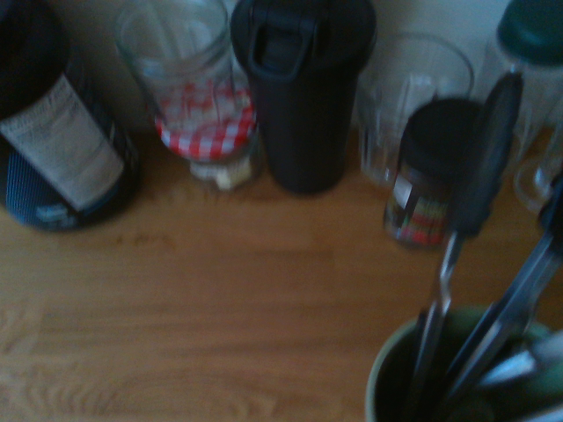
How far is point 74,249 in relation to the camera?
475 millimetres

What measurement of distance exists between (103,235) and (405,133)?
287 millimetres

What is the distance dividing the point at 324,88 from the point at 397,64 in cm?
12.2

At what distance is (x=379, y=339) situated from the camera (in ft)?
1.414

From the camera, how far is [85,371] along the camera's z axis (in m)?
0.428

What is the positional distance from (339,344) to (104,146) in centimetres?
24.2

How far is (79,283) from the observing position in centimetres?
46.0

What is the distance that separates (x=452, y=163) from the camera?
0.322m

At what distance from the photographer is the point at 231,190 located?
48.6 cm

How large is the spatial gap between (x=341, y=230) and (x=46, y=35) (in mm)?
276

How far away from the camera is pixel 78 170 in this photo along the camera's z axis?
402 millimetres

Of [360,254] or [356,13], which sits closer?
[356,13]

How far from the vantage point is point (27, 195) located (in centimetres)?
39.9

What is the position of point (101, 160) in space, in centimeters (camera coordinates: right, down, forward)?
(-14.1, -3.6, 41.8)

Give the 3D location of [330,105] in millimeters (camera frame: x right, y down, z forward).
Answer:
(32, -67, 355)

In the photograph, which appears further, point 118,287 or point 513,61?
point 118,287

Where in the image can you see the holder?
[381, 380]
